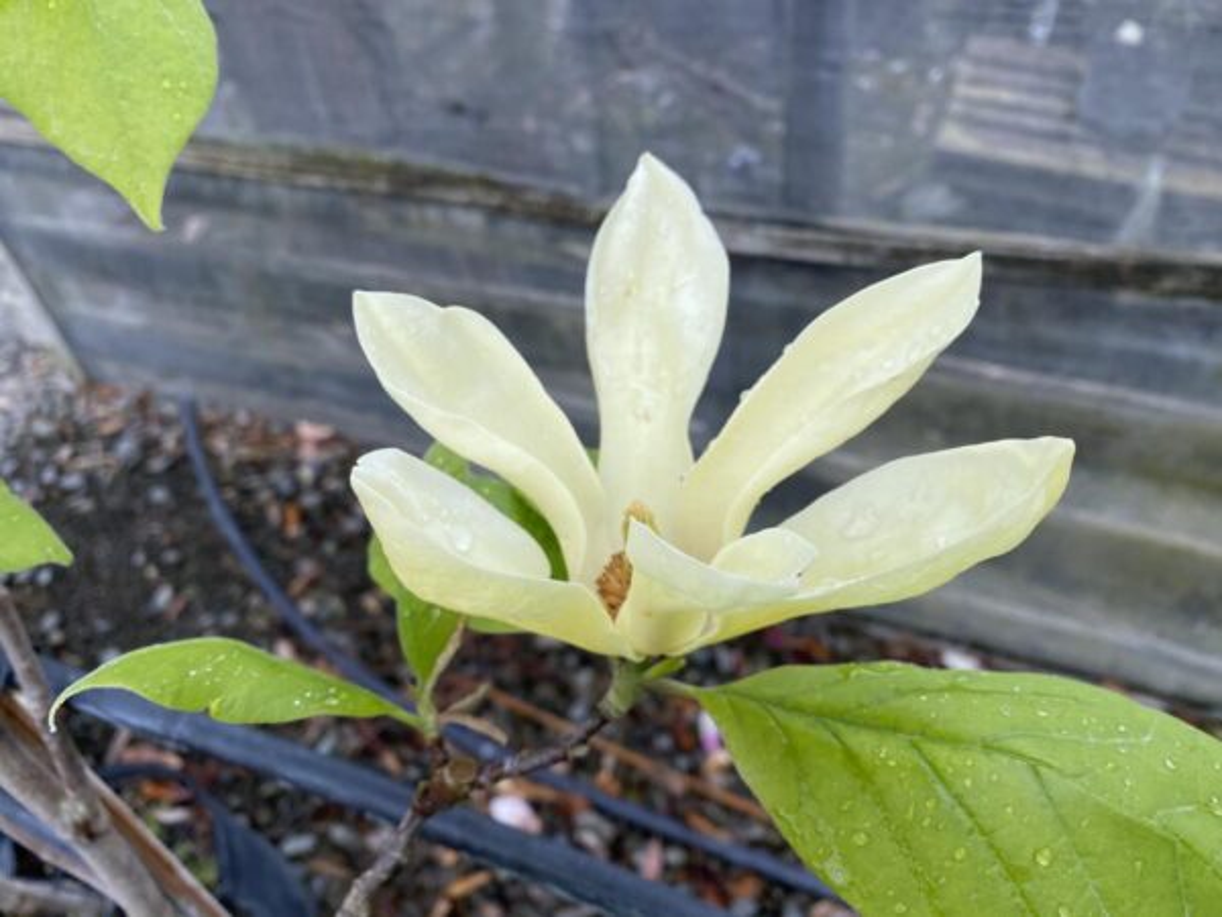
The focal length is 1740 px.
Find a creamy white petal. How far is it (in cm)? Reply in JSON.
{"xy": [652, 335], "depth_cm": 36.8}
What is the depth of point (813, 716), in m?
0.34
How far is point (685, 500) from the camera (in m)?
0.37
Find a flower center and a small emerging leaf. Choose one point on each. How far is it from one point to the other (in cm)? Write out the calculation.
Flower center: pixel (622, 563), depth: about 37.1 cm
Small emerging leaf: pixel (235, 683), depth: about 33.8 cm
Offset across the image: about 7.8 cm
Depth offset = 37.1 - 33.8 = 3.3 cm
Straight-line distance = sqrt(offset across the image^2 + depth offset^2) = sqrt(7.8^2 + 3.3^2) = 8.5 cm
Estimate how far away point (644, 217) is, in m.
0.37
